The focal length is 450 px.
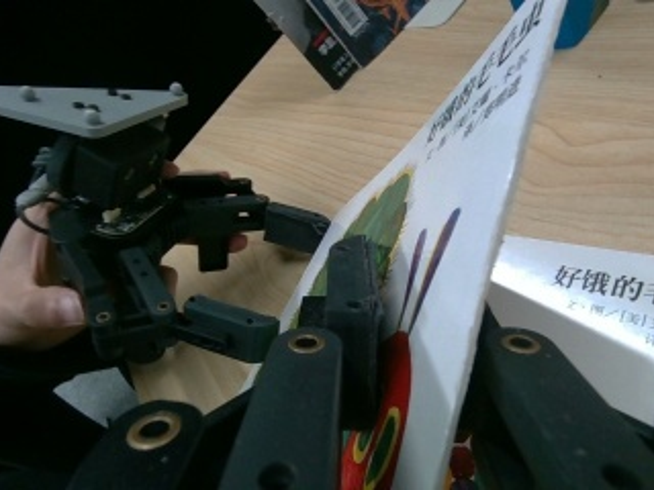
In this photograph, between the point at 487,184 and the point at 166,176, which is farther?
the point at 166,176

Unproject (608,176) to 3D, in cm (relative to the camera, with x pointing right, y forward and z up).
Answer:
(11.4, 17.3, 2.8)

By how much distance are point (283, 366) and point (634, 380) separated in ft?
0.40

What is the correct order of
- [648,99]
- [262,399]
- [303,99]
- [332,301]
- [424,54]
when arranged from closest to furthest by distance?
[262,399], [332,301], [648,99], [424,54], [303,99]

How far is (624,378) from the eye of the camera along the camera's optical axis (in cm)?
13.2

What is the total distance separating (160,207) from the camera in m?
0.23

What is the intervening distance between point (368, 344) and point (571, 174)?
0.496ft

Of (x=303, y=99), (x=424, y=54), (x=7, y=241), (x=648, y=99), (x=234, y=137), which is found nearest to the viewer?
(x=648, y=99)

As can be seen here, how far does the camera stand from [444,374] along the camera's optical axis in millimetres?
65

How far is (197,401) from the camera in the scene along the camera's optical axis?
265mm

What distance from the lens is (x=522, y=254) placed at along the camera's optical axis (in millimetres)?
178

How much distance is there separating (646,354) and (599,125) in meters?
0.11

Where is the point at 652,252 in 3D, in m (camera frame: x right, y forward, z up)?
(0.113, 0.147, -0.003)

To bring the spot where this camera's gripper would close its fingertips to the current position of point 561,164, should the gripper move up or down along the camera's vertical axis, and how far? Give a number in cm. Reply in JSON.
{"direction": "up", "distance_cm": 4.2}

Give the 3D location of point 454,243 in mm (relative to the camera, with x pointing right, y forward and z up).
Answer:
(23, 77, 0)

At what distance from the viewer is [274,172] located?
359mm

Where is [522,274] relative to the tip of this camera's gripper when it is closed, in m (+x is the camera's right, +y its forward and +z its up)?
(0.063, 0.062, -0.005)

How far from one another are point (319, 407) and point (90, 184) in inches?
7.08

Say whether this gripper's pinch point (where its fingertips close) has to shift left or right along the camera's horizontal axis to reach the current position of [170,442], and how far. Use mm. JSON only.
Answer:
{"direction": "left", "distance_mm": 34}

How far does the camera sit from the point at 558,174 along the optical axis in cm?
18.8

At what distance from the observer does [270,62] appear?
52.7 centimetres

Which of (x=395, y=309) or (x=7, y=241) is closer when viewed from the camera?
(x=395, y=309)

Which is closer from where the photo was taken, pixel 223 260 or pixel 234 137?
pixel 223 260

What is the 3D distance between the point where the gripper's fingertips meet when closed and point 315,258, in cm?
14.3

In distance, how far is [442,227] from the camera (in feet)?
0.28

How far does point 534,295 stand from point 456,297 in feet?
0.37

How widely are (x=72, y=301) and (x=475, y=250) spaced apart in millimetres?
192
